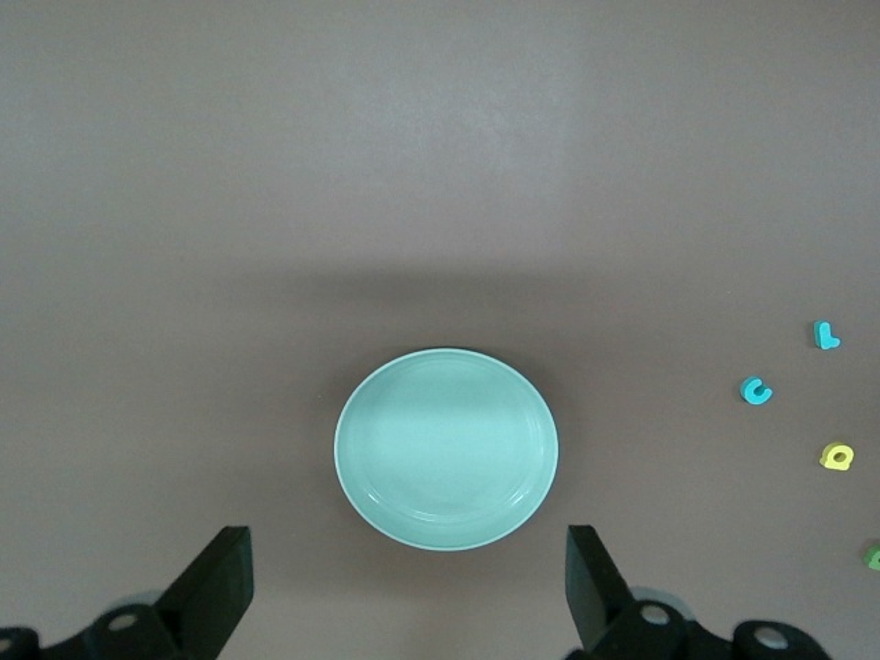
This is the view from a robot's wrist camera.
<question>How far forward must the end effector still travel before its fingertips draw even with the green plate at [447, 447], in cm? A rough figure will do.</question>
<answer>33</answer>
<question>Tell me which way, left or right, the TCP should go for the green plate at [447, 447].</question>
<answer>right</answer>
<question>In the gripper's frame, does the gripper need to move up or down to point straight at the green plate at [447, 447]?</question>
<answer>down</answer>
